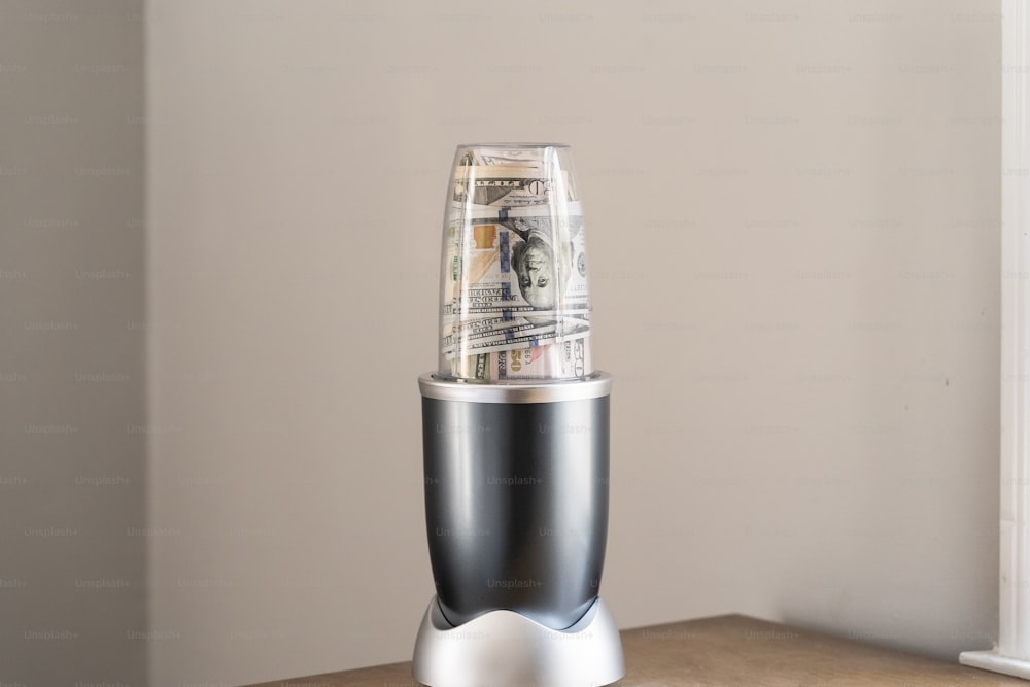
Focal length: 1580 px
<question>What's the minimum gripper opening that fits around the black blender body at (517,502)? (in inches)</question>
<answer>4.1 in</answer>
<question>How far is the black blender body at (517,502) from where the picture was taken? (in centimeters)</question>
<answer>90.1 cm</answer>
